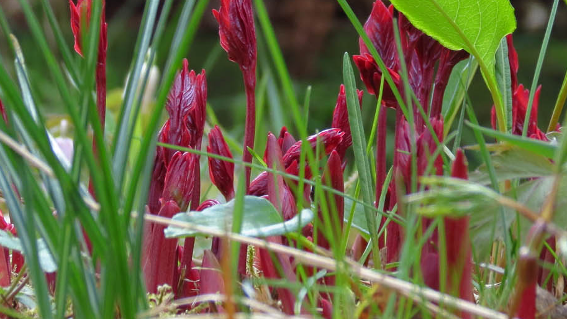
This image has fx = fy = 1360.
Input: Looking at this photo, what's the depth of the red plant stem located at (247, 148)?
Output: Approx. 56.6 cm
Input: How far away does the point at (430, 0) sit from the point where this was shot?
Output: Approx. 52.9 cm
Input: Could you check if the point at (536, 173) is closer to the camera than 70 cm? (yes/no)
Output: Yes
